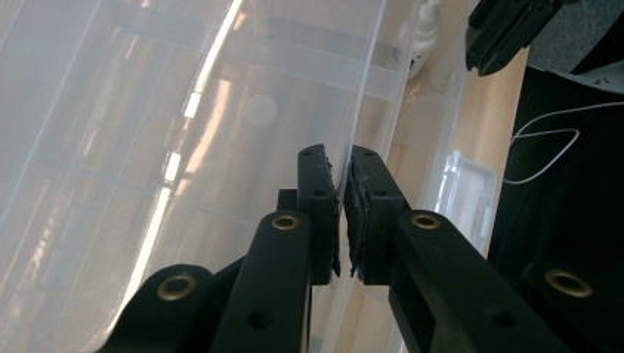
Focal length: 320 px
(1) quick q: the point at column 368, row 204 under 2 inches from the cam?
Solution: Nope
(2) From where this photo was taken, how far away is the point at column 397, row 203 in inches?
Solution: 3.2 inches
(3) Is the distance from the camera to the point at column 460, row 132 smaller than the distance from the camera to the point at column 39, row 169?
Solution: Nope
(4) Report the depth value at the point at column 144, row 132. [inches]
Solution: 8.1 inches
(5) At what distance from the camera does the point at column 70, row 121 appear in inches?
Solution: 7.8 inches
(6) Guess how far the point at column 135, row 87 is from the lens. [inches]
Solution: 8.1 inches
